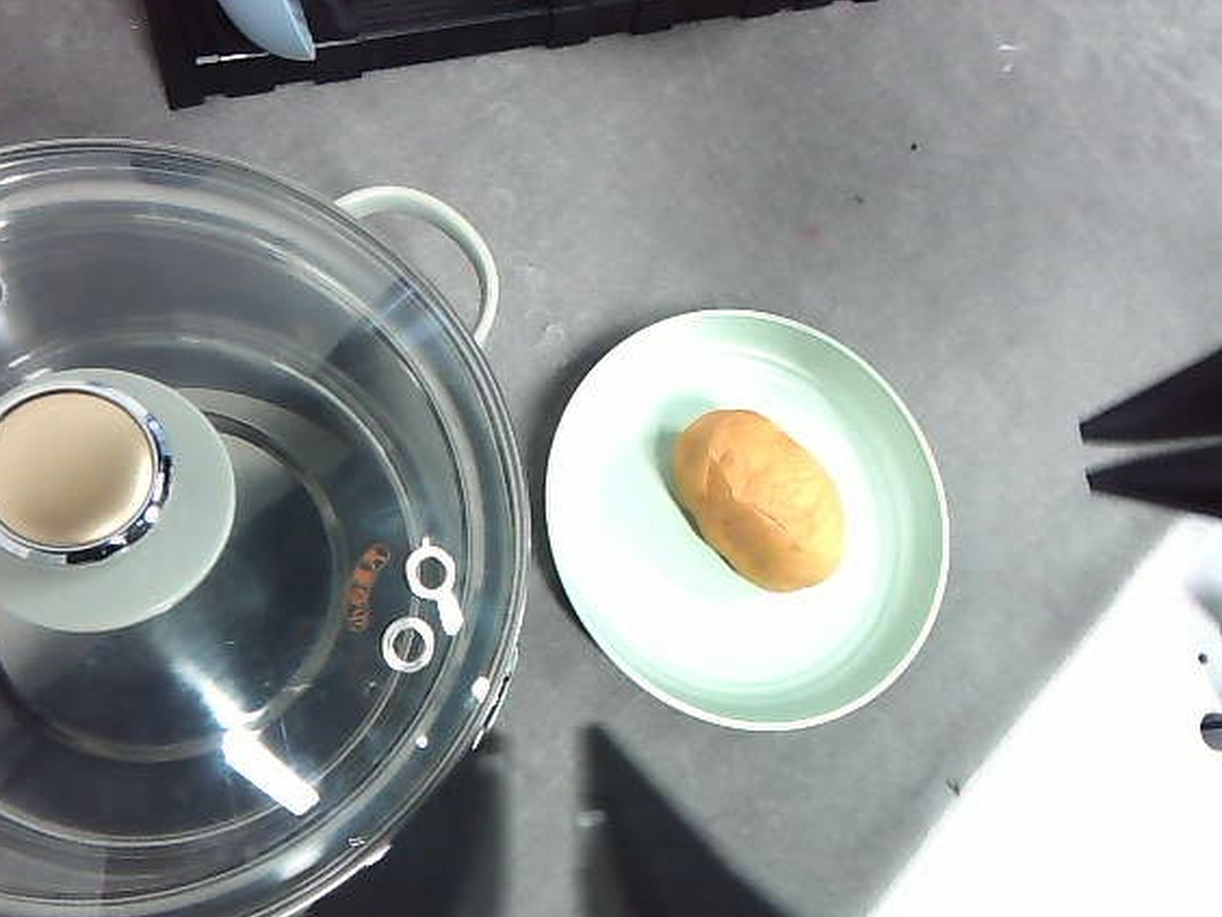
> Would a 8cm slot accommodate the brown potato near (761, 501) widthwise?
Yep
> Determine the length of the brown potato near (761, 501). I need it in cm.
9.3
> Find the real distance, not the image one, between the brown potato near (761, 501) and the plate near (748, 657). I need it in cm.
8.4
